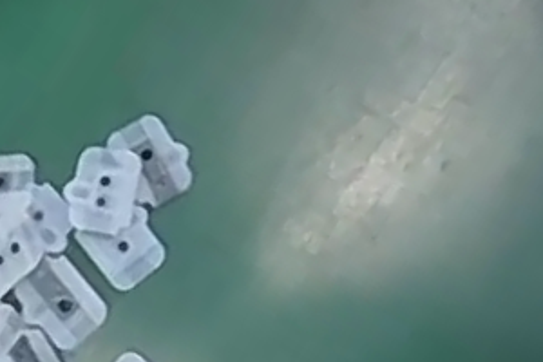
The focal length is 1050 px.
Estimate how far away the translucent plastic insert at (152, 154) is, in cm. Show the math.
Opposite edges: (130, 122), (175, 198)
Physical size: about 2.2 cm
Apparent size = sqrt((175 - 130)^2 + (198 - 122)^2) = 88 px
Depth = focal length * physical size / apparent size = 1050 * 2.2 / 88 = 26.2 cm
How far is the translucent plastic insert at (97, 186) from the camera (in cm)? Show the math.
Opposite edges: (106, 146), (106, 235)
Physical size: about 2.2 cm
Apparent size = 235 - 146 = 89 px
Depth = focal length * physical size / apparent size = 1050 * 2.2 / 89 = 26.0 cm
